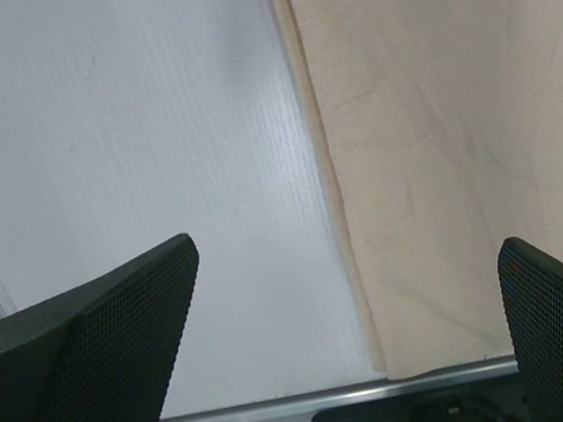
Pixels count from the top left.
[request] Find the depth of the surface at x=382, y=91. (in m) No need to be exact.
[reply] ~0.28 m
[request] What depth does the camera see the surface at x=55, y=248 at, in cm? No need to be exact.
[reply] ~34 cm
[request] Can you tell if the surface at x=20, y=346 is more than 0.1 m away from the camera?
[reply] no
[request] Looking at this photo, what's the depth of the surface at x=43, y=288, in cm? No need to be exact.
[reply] ~36 cm
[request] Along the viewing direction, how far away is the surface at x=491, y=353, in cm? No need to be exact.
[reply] ~36 cm
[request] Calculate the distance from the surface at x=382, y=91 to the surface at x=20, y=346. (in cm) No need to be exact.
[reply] ~24 cm
